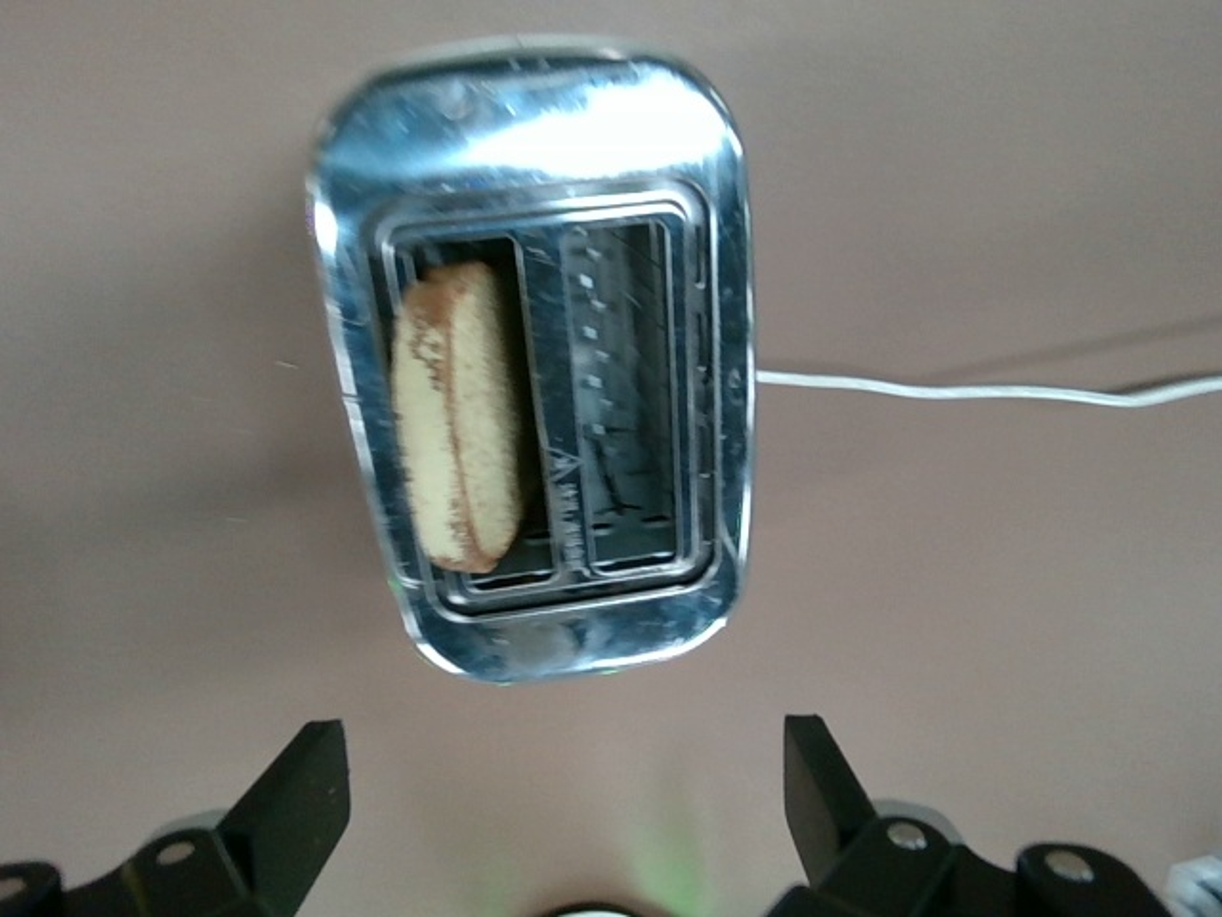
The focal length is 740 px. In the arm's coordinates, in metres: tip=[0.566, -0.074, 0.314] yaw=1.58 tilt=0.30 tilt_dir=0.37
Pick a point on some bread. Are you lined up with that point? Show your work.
Bread: pixel (463, 419)
Spot straight below the gripper: (546, 484)
Gap right in the image ~ -0.027 m
Gap up in the image ~ 0.038 m
Image right, in the arm's axes = (cos(yaw), sin(yaw)) = (cos(1.58), sin(1.58)) = (-0.009, 1.000)
Image up, in the arm's axes = (-sin(yaw), cos(yaw)) = (-1.000, -0.009)
Move = gap right * image right + gap up * image up = -0.027 * (-0.009, 1.000) + 0.038 * (-1.000, -0.009) = (-0.038, -0.027) m
Goal = tip + move = (0.566, -0.074) + (-0.038, -0.027) = (0.528, -0.101) m
Length of the move = sqrt((-0.038)**2 + (-0.027)**2) = 0.047 m
Lined up (within 0.02 m)? 0.047 >= 0.02, so no
